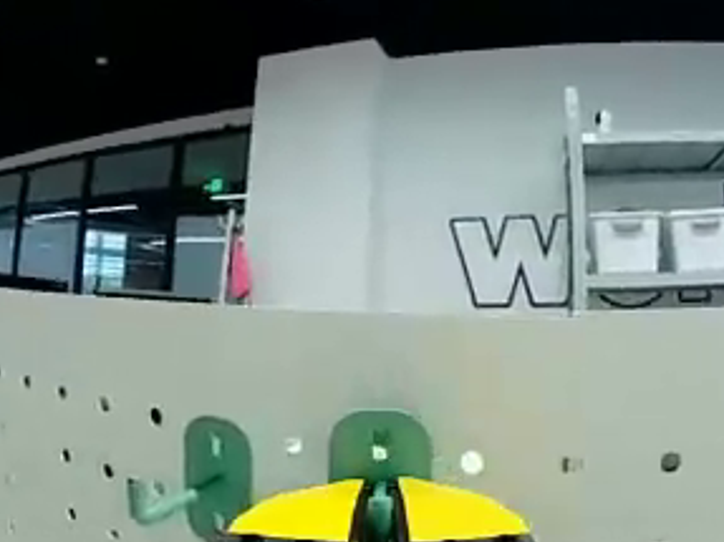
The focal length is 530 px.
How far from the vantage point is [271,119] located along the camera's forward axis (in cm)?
285.0

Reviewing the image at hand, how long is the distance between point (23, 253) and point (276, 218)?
3.043m

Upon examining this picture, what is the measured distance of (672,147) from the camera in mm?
1925

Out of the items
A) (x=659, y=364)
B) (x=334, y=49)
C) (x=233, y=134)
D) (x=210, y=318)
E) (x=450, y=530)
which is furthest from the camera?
(x=233, y=134)

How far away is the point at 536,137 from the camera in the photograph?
2.580 metres

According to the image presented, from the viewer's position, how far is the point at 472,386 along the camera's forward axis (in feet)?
0.430

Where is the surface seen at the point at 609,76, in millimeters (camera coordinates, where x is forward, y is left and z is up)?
(2472, -1309, 1009)

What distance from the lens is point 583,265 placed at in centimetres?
186.5

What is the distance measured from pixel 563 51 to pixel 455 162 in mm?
876

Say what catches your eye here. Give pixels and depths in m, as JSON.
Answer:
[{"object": "green hook", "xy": [384, 457], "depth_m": 0.123}]

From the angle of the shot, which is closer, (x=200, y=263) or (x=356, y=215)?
(x=356, y=215)

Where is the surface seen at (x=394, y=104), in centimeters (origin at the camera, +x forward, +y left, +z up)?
(285.7, -18.2, 92.1)

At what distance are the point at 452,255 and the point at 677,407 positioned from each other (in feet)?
8.425

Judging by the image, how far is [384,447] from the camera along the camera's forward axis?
0.406ft

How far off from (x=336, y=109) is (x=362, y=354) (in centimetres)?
273.9

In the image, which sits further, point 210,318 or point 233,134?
point 233,134

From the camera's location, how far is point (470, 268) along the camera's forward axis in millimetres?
2606

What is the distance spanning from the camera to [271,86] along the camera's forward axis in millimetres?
2881
